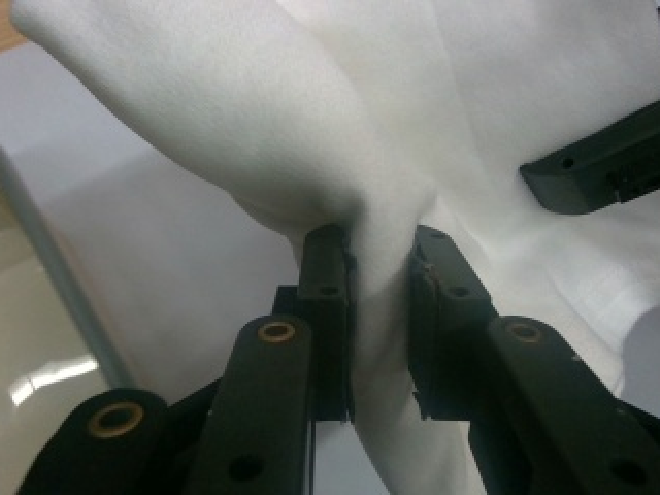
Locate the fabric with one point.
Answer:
(380, 174)

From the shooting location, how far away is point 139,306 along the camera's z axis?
24.1cm

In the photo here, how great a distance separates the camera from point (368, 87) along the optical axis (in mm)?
97

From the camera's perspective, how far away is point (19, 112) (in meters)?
0.287

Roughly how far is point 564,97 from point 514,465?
0.079 m

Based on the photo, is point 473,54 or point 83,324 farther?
point 83,324

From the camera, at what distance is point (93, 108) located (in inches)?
11.49

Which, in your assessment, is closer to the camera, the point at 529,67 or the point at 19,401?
the point at 529,67

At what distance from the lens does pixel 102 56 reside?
0.276 ft

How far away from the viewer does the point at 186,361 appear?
0.231 metres

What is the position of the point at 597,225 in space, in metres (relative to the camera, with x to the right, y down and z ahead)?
(0.066, -0.005, 0.110)

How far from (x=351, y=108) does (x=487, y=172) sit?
0.037 meters

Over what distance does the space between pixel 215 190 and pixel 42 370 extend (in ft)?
0.432

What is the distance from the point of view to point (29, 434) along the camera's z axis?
212 millimetres

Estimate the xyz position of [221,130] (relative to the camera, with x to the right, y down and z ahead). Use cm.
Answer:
(-2.0, -2.2, 8.3)

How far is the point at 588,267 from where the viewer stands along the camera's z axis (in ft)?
0.357

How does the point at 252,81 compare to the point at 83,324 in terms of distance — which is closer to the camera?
the point at 252,81

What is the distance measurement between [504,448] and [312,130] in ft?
0.201
